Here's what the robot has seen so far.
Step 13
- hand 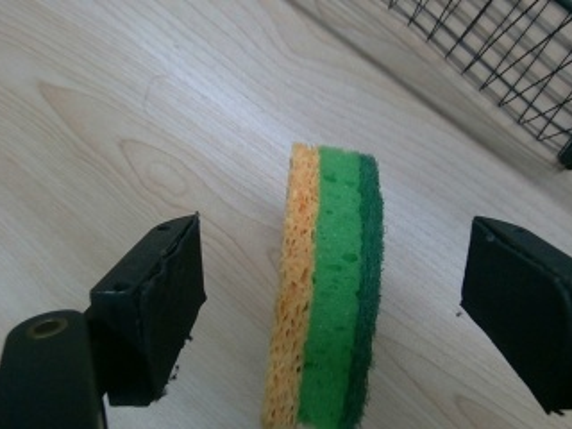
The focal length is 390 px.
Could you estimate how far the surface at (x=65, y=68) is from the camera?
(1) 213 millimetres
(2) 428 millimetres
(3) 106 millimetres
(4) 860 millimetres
1
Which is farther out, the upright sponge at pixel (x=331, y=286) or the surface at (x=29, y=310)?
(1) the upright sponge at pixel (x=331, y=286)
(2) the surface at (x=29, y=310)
2
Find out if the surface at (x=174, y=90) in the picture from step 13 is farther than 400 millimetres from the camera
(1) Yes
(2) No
2
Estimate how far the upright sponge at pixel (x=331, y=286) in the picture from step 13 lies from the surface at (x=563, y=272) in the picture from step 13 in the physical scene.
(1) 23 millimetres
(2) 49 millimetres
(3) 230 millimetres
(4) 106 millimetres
2
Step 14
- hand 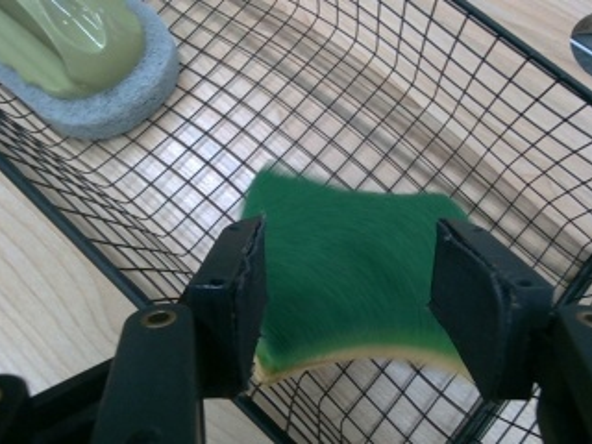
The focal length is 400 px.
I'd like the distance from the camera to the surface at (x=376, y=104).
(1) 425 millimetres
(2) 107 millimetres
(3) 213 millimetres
3
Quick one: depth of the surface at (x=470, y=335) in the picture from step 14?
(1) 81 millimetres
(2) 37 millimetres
1
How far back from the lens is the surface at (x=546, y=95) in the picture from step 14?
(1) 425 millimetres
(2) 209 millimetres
2
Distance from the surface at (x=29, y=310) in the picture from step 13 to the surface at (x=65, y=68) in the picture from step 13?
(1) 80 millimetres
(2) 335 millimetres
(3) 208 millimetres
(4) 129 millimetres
4
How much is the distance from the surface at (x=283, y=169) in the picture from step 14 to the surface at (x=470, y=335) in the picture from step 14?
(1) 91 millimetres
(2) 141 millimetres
2
